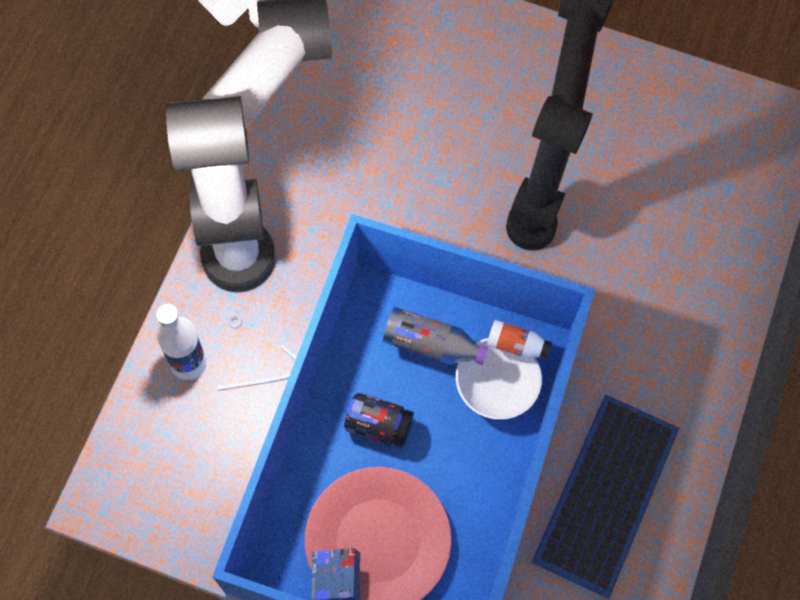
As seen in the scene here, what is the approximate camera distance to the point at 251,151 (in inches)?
87.52

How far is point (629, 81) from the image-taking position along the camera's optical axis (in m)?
2.287

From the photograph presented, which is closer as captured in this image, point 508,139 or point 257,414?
point 257,414

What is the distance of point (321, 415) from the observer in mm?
2049

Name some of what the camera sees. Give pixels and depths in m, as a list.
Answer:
- bowl [499,383]: 2.070 m
- plate [384,531]: 1.979 m

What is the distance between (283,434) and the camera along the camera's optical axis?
1936mm

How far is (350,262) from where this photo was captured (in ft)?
6.761

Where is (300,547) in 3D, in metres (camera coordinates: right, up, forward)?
(-0.156, -0.387, 1.972)

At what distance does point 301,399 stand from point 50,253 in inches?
46.55

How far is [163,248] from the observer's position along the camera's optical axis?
2956 mm

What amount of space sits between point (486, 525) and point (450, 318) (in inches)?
13.83

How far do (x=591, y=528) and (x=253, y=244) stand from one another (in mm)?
706

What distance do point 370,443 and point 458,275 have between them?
30.7cm

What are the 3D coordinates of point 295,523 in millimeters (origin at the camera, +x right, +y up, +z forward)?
(-164, -352, 1985)

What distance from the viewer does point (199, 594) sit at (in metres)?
2.672

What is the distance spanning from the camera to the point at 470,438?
2039 millimetres

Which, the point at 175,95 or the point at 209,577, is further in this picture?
the point at 175,95

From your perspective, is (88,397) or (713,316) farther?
(88,397)
